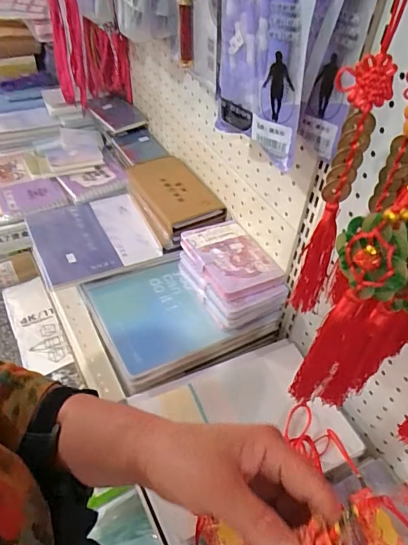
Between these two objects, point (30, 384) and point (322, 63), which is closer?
point (30, 384)

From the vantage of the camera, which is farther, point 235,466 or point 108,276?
point 108,276

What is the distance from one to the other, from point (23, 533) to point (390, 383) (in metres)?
0.415

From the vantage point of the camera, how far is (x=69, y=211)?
778 mm

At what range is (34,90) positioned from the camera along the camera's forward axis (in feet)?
3.365

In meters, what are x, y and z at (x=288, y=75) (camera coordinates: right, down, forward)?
(0.073, -0.169, 0.384)

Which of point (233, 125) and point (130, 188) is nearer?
point (233, 125)

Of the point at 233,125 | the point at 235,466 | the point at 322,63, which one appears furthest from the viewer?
the point at 233,125

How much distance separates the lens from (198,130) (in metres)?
0.740

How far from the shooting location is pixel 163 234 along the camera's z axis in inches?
28.73

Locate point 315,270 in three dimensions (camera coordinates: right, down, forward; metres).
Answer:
(0.098, -0.002, 0.387)

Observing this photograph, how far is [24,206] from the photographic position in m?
0.803

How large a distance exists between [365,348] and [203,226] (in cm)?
42.8

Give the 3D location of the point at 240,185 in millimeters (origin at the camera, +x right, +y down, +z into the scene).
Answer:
(56, -134, 681)

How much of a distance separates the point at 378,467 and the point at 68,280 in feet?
1.665

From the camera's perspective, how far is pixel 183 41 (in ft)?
1.951

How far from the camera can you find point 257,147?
598mm

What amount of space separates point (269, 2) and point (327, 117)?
0.125m

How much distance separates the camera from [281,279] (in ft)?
2.074

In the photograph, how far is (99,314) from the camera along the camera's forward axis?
0.661 metres

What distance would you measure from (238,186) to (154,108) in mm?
280

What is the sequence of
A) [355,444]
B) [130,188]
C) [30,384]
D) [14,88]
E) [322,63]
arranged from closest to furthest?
1. [30,384]
2. [322,63]
3. [355,444]
4. [130,188]
5. [14,88]

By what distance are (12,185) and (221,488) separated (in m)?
0.755
